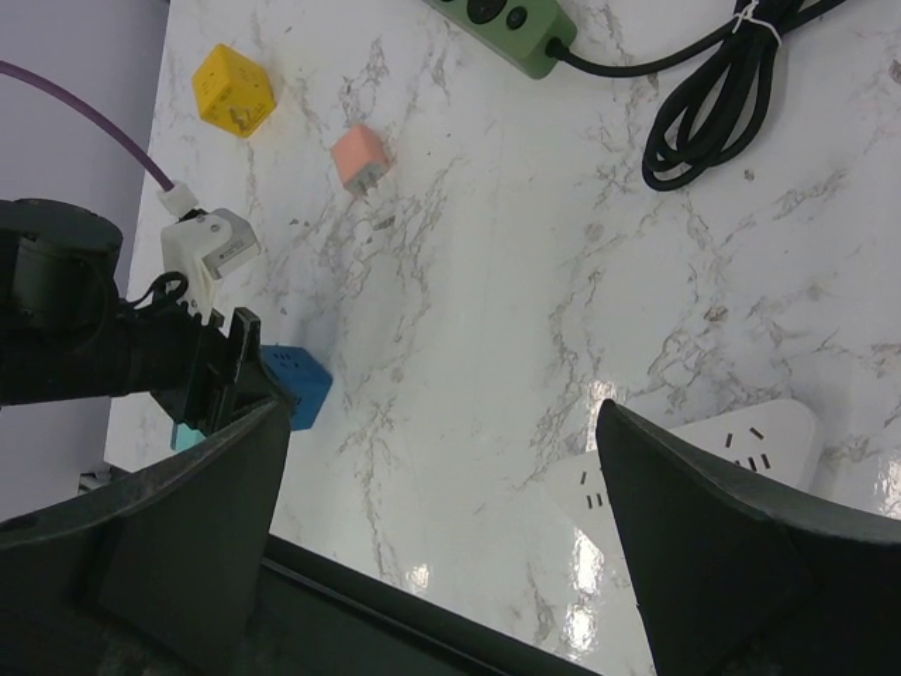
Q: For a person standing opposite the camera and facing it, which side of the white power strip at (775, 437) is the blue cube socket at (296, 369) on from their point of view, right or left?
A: right
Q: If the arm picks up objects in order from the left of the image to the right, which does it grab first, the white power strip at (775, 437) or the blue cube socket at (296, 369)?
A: the blue cube socket
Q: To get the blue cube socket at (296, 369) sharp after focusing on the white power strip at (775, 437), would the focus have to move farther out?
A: yes
